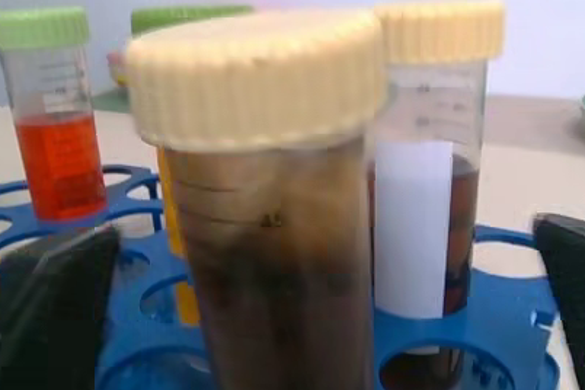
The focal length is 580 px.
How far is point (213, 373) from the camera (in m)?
0.095
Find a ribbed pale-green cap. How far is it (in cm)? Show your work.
Pixel: (50, 28)
Edge pixels: (34, 8), (36, 48)
Size in the image = √((36 − 34)² + (48 − 8)²) = 40 px
Physical size ≈ 1.4 cm
Depth = focal length × physical size ÷ size in the image = 580 × 1.4 ÷ 40 = 20.3 cm
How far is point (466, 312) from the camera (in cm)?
14.8
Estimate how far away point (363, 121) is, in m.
0.073
